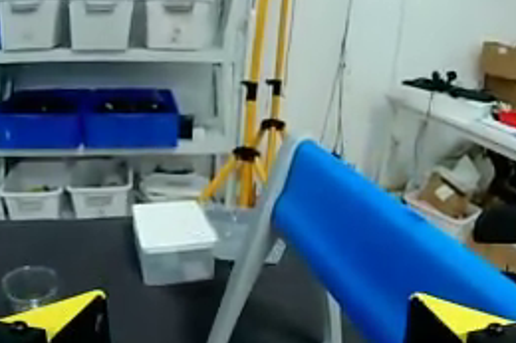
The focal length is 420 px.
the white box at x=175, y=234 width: 0.106 m.
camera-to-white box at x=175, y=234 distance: 0.557 m.
